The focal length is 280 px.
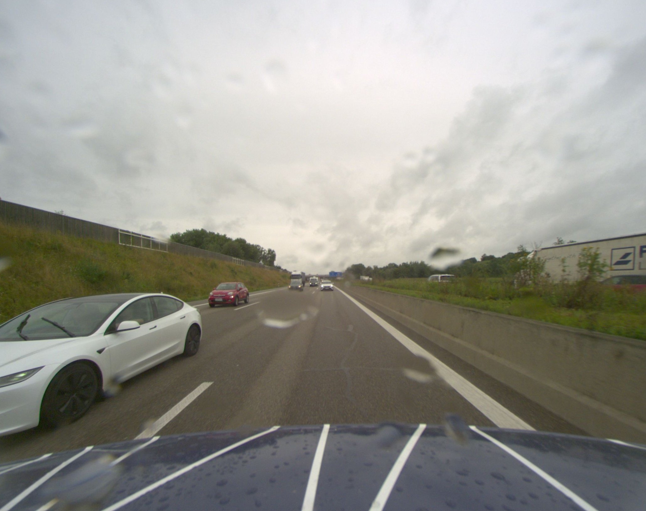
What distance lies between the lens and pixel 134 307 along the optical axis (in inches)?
183

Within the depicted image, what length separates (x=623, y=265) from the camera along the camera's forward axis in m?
15.8

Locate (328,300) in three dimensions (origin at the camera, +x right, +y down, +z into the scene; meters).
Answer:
(0.43, 3.49, 21.42)

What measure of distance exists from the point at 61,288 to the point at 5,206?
35.8 ft

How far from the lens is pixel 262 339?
7.97m

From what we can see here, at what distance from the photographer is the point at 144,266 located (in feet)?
105

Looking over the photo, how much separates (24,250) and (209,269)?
29.8 m

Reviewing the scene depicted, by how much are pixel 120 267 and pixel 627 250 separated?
38.8 metres

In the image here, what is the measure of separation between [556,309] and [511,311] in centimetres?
76

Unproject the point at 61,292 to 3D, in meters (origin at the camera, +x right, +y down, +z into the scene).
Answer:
(-16.55, 2.36, 18.09)

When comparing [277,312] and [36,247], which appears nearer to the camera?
[277,312]

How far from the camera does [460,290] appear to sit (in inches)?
375

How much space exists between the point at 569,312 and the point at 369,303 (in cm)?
1211

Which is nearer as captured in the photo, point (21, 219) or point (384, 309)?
point (384, 309)

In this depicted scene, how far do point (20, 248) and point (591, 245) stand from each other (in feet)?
127

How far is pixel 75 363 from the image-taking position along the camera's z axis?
10.9 ft

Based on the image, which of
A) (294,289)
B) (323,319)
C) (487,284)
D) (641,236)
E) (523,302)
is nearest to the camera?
(523,302)

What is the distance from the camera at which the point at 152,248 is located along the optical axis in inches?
1597

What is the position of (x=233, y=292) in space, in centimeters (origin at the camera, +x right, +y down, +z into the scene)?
(-587, 246, 1857)

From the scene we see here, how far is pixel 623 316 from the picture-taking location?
4.16 meters

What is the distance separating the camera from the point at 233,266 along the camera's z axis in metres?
68.7

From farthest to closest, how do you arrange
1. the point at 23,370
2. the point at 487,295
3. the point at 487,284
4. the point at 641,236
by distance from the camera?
the point at 641,236 → the point at 487,284 → the point at 487,295 → the point at 23,370

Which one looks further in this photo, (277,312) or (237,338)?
(277,312)
